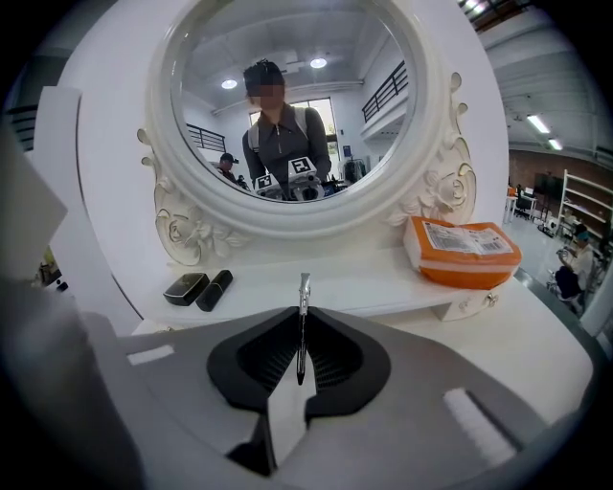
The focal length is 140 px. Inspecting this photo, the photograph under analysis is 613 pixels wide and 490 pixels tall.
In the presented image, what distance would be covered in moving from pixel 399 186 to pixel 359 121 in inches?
218.03

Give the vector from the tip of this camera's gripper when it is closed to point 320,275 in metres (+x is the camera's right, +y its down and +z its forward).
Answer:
(0.029, -0.001, 0.107)

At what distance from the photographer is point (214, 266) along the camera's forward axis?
0.890 ft

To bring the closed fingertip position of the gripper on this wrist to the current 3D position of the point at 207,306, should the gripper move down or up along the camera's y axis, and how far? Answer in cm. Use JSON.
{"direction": "down", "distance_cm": 3.6}

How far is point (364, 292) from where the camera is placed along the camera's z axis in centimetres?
16.6

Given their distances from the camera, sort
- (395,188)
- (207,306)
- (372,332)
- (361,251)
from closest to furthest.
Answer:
1. (372,332)
2. (207,306)
3. (395,188)
4. (361,251)

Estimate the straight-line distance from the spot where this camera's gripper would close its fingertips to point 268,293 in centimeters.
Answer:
9.9

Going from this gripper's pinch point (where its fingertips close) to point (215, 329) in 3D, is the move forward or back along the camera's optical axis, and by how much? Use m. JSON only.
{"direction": "back", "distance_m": 0.044}

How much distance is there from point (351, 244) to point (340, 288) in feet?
0.30

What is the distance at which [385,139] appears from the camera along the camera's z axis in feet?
12.58

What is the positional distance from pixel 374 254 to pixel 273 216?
0.18 metres

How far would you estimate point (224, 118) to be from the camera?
2.90m

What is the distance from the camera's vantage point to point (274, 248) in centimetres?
25.0

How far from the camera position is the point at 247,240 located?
244 mm

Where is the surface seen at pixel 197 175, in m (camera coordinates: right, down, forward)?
(-0.170, -0.103, 0.186)

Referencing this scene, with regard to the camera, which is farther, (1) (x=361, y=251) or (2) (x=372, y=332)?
(1) (x=361, y=251)

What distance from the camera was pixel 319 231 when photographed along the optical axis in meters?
0.22

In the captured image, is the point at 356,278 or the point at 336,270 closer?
the point at 356,278

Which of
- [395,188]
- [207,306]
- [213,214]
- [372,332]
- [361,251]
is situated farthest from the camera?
[361,251]

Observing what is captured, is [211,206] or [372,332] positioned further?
[211,206]

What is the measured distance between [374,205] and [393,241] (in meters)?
0.09

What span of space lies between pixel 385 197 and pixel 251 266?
0.26 meters

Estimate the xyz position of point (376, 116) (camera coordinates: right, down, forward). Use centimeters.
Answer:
(226.8, -397.0, 349.1)

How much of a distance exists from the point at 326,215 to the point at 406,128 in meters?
0.21

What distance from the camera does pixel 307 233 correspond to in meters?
0.22

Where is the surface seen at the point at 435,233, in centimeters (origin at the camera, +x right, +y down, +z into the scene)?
(17.5, -1.0, 15.7)

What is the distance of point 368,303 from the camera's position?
14.9 cm
